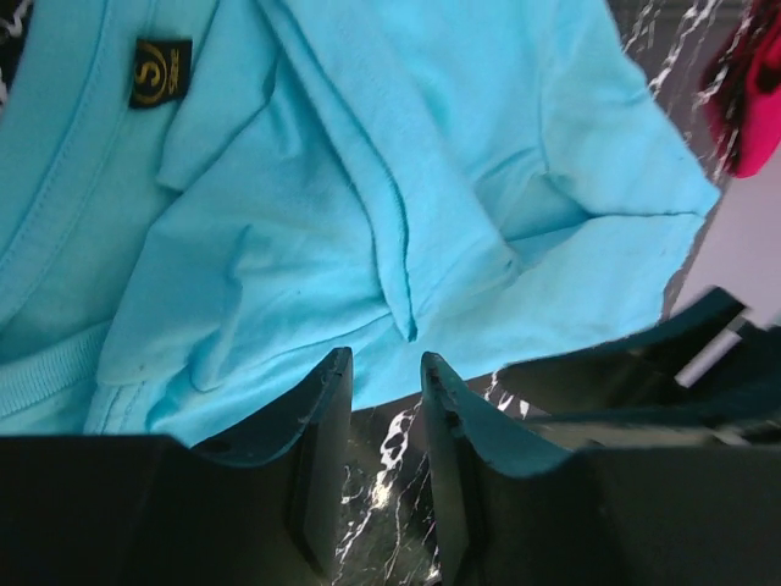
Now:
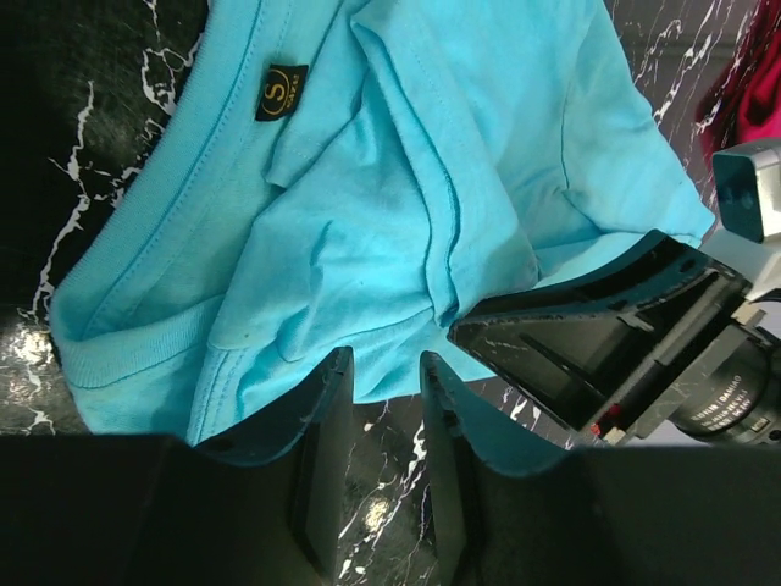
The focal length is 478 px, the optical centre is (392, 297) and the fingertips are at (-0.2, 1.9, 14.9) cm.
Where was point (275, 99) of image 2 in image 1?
[148, 83]
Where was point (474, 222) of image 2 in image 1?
[424, 221]
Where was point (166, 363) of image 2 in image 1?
[44, 403]
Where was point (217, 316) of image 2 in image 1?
[104, 346]
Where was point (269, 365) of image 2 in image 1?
[179, 396]
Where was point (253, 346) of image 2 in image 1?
[155, 377]
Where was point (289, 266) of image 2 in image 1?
[196, 282]
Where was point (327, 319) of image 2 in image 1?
[253, 338]
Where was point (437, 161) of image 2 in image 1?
[373, 152]
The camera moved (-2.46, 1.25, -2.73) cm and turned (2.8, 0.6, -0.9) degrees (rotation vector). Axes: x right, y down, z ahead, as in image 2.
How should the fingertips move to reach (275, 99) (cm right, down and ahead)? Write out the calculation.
In image 1: (148, 83)
Lens distortion: small
Corrected for the turn = (148, 83) rotated by (-2.8, -0.6, 0.9) degrees = (150, 106)
Disparity in x = 150 − 275 = -125 px
Pixels from centre = 150 − 392 = -242 px
Depth = (focal length × move right − pixels from centre × move ahead) / disparity = (478 × (-2.46) − (-242) × (-2.73)) / (-125) = (-1175.88 − 660.66) / (-125) = -1836.54 / (-125) = 14.7 cm
Right of the camera = (x − centre x) × depth / focal length = (275 − 392) × 14.7 / 478 = -3.6 cm
Down from the camera = (y − centre y) × depth / focal length = (99 − 297) × 14.7 / 478 = -6.1 cm
Offset = (right, down, depth) − fingertips = (-3.6, -6.1, 14.7) − (-0.2, 1.9, 14.9) = (-3.4, -8.0, -0.2) cm
Between the fingers? no
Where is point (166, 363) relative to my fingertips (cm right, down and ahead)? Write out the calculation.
In image 1: (44, 403)
Lens distortion: small
Corrected for the turn = (44, 403) rotated by (-2.8, -0.6, 0.9) degrees = (30, 423)
Disparity in x = 30 − 166 = -136 px
Pixels from centre = 30 − 392 = -362 px
Depth = (focal length × move right − pixels from centre × move ahead) / disparity = (478 × (-2.46) − (-362) × (-2.73)) / (-136) = (-1175.88 − 988.26) / (-136) = -2164.14 / (-136) = 15.9 cm
Right of the camera = (x − centre x) × depth / focal length = (166 − 392) × 15.9 / 478 = -7.5 cm
Down from the camera = (y − centre y) × depth / focal length = (363 − 297) × 15.9 / 478 = 2.2 cm
Offset = (right, down, depth) − fingertips = (-7.5, 2.2, 15.9) − (-0.2, 1.9, 14.9) = (-7.3, 0.3, 1.0) cm
Between the fingers? no
